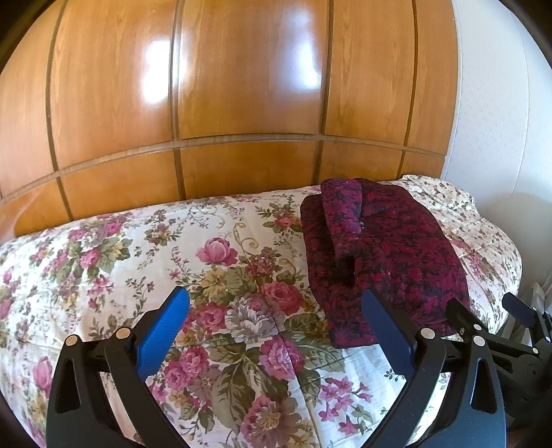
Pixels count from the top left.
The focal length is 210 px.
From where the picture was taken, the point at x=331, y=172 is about 0.614m away.
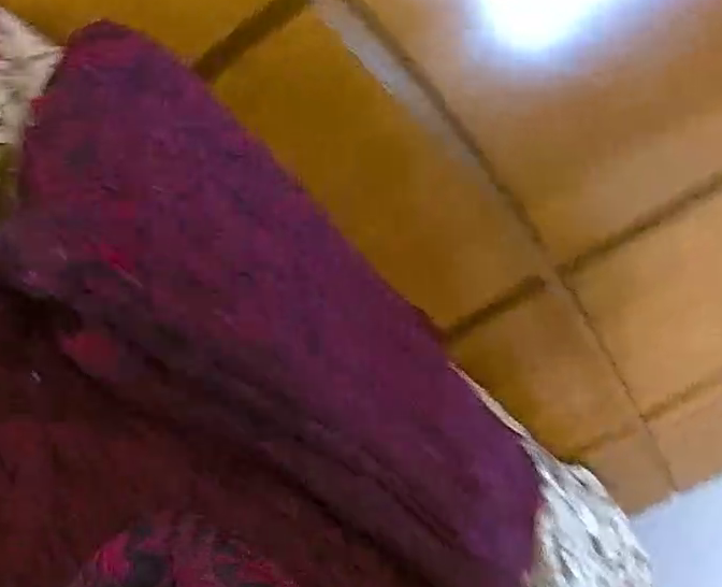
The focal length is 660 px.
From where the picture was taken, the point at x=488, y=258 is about 0.639m away.
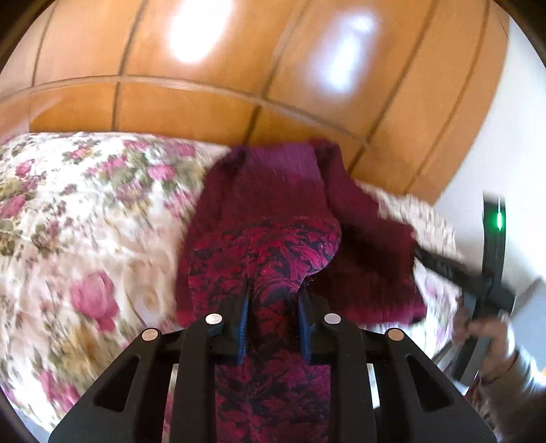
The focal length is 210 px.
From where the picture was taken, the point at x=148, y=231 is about 0.224m away.
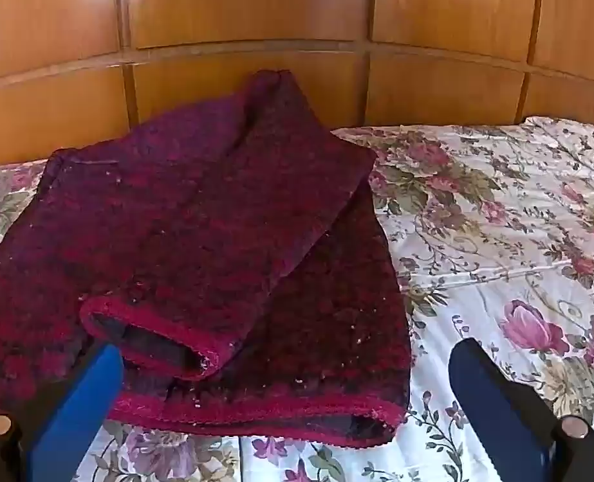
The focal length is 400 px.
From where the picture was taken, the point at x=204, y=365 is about 0.210m away.
